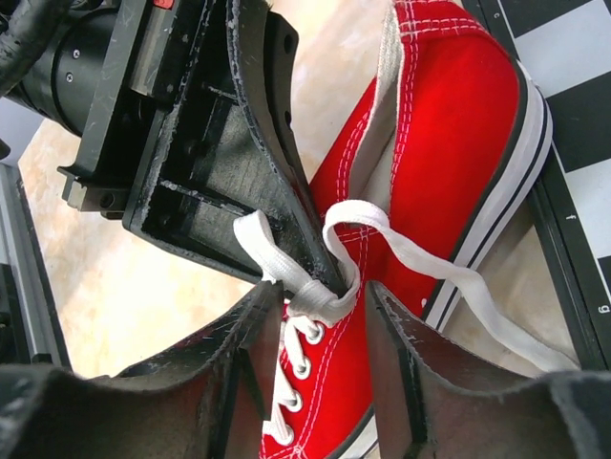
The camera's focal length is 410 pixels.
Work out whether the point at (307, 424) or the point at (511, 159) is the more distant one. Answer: point at (307, 424)
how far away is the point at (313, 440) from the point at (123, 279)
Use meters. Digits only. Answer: 0.242
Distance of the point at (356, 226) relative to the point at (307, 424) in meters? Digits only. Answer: 0.089
